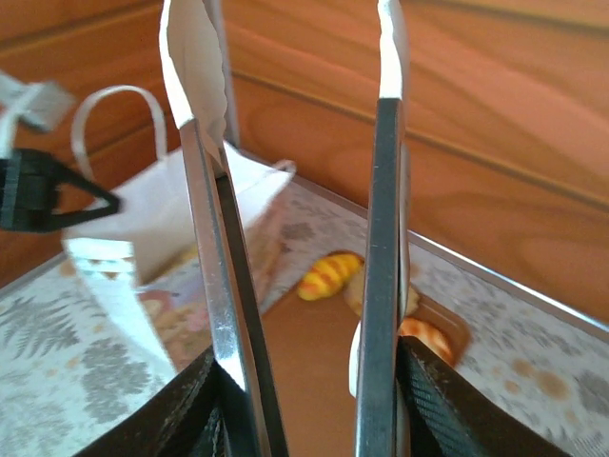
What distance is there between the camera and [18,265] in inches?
26.76

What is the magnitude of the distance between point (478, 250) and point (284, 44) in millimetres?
522

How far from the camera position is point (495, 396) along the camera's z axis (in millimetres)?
502

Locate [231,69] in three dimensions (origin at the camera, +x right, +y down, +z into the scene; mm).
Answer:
(-163, -356, 811)

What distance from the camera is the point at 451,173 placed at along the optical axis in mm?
624

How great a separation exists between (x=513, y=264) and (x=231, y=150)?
0.518 m

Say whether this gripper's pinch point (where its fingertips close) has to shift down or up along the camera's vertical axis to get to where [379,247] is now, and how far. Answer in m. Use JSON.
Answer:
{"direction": "up", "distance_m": 0.028}

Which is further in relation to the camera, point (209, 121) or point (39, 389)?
point (39, 389)

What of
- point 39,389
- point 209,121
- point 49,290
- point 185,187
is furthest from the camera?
point 49,290

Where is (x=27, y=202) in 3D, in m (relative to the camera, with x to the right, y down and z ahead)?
(-0.224, -0.024, 0.294)

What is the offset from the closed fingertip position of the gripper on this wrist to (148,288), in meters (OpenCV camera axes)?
(-0.136, 0.016, 0.219)

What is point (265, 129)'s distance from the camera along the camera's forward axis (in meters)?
0.858

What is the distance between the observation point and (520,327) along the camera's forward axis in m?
0.574

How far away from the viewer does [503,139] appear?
0.540m

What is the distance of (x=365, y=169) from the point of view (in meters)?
0.736

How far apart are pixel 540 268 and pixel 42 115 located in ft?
2.316

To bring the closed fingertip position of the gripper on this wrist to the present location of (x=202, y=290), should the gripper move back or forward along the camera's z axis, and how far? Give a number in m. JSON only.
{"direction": "forward", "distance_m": 0.273}

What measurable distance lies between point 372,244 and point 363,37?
1.924 feet

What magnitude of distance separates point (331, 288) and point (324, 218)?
0.189 meters

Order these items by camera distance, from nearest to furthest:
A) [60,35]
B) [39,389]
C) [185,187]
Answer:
[185,187]
[39,389]
[60,35]

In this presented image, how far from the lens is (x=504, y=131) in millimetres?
533

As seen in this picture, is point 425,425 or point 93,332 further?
point 93,332

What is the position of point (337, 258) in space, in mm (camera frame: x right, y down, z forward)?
(53, 44, 627)

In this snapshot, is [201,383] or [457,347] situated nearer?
[201,383]

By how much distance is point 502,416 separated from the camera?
0.056 m

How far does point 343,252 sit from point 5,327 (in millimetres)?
563

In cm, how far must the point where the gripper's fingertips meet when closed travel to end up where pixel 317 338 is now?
48.0
